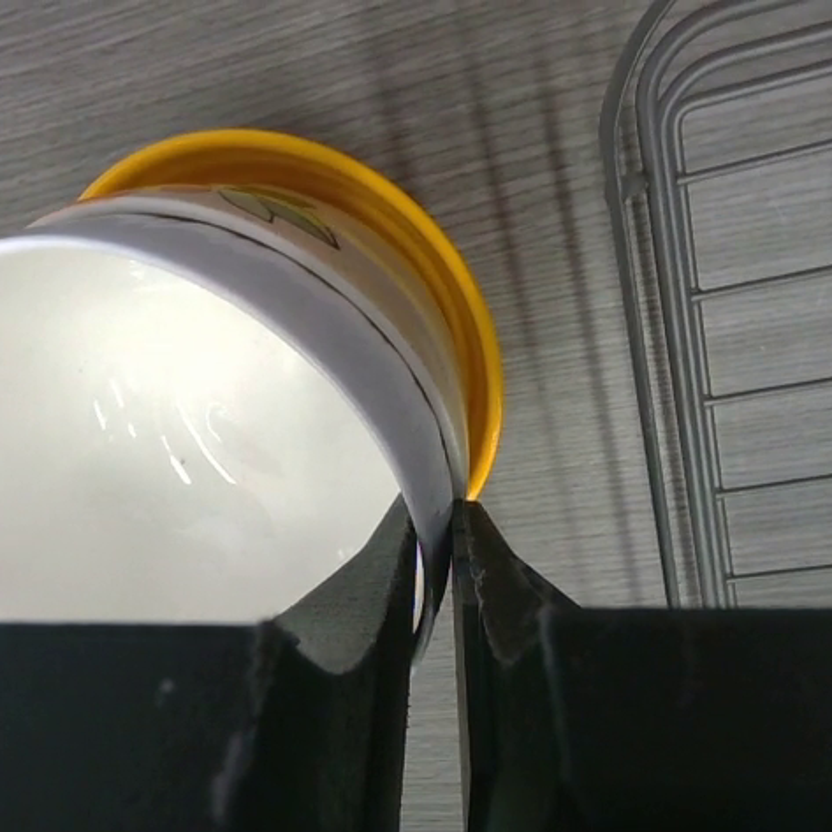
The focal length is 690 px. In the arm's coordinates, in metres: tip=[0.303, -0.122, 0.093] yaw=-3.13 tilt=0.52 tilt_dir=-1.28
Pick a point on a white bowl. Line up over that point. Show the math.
White bowl: at (131, 444)
Where the gripper would land: (462, 443)
Offset right in the image ≈ -0.083 m
Offset up in the image ≈ 0.002 m
Image right, in the arm's axes = (cos(yaw), sin(yaw)) = (cos(-3.13), sin(-3.13)) = (-1.000, -0.012)
Image up, in the arm's axes = (-sin(yaw), cos(yaw)) = (0.012, -1.000)
Move = offset right * image right + offset up * image up = -0.083 * (-1.000, -0.012) + 0.002 * (0.012, -1.000) = (0.083, -0.001) m
Goal = tip + move = (0.303, -0.122) + (0.083, -0.001) = (0.386, -0.123) m
Distance to move = sqrt(0.083^2 + (-0.001)^2) = 0.083 m
Lined up before the move (within 0.02 m)? 0.083 >= 0.02, so no
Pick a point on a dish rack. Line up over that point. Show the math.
Dish rack: at (811, 157)
Where the gripper would land: (462, 443)
Offset right in the image ≈ 0.088 m
Offset up in the image ≈ 0.073 m
Image right, in the arm's axes = (cos(yaw), sin(yaw)) = (cos(-3.13), sin(-3.13)) = (-1.000, -0.012)
Image up, in the arm's axes = (-sin(yaw), cos(yaw)) = (0.012, -1.000)
Move = offset right * image right + offset up * image up = 0.088 * (-1.000, -0.012) + 0.073 * (0.012, -1.000) = (-0.087, -0.074) m
Goal = tip + move = (0.303, -0.122) + (-0.087, -0.074) = (0.216, -0.196) m
Distance to move = sqrt((-0.087)^2 + (-0.074)^2) = 0.114 m
Lined up before the move (within 0.02 m)? 0.114 >= 0.02, so no
